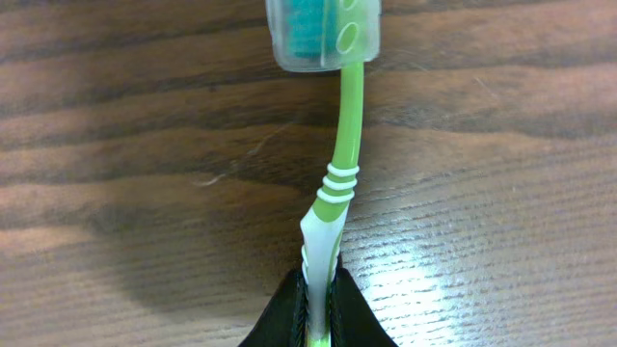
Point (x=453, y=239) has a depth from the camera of 96 mm.
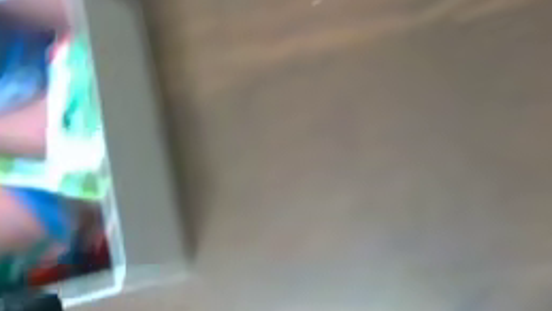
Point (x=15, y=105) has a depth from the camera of 516 mm.
